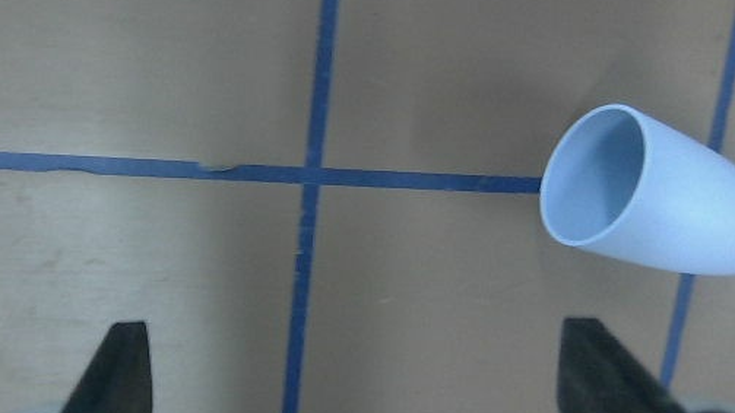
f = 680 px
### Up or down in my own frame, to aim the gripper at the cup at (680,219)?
down

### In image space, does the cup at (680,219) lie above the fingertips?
yes

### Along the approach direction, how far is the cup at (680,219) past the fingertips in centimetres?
approximately 18.0 centimetres

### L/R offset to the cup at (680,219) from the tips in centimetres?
right by 16.9 centimetres

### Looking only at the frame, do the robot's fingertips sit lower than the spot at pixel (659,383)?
no

